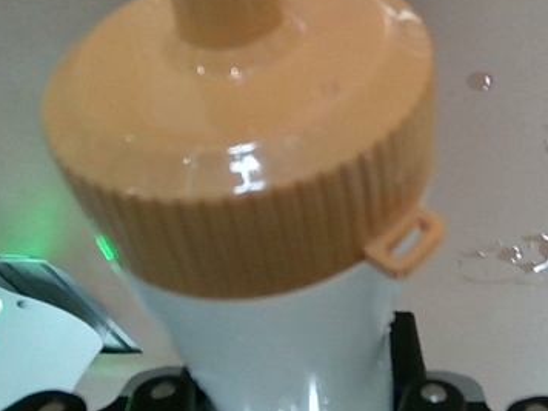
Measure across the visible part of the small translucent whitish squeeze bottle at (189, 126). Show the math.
Physical size ≈ 5.1 cm
Endpoints: (47, 134), (432, 115)
Size in pixels = √((432 - 47)² + (134 - 115)²) = 385 px
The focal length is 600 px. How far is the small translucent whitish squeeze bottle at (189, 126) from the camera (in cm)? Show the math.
Distance from the camera = focal length · physical size / size in pixels = 600 · 5.1 / 385 = 7.9 cm
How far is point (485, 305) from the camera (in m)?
0.47
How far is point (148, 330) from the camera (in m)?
0.59
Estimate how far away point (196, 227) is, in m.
0.07
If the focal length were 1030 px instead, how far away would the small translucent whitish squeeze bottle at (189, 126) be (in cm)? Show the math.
Distance from the camera = focal length · physical size / size in pixels = 1030 · 5.1 / 385 = 13.6 cm
